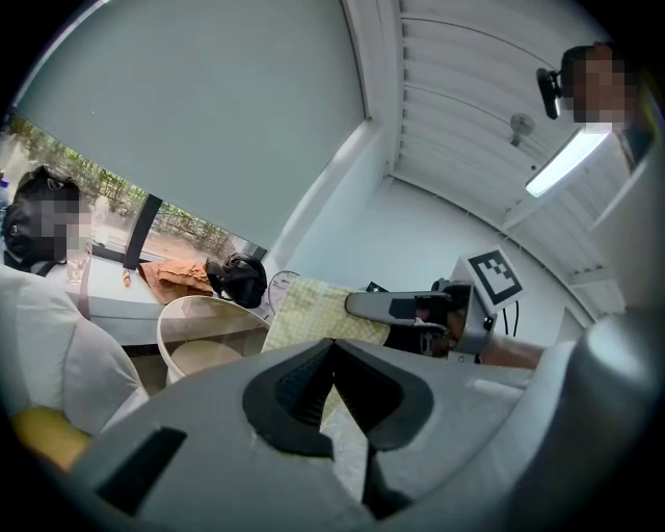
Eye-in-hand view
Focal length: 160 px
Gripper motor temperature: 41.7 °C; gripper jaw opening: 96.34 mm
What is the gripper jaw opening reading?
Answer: 96.34 mm
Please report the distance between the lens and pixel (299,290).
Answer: approximately 180 mm
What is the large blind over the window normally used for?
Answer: Blocking sunlight or giving privacy.
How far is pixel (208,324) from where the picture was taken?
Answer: approximately 779 mm
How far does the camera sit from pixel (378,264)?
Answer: approximately 2120 mm
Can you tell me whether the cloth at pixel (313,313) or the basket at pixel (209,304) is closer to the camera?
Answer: the cloth
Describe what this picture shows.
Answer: A wide-angle view from a gripper in a white-walled room, with a second gripper near a pale checked cloth, a round container and a window with a blind.
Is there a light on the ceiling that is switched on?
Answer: Yes, it is on.
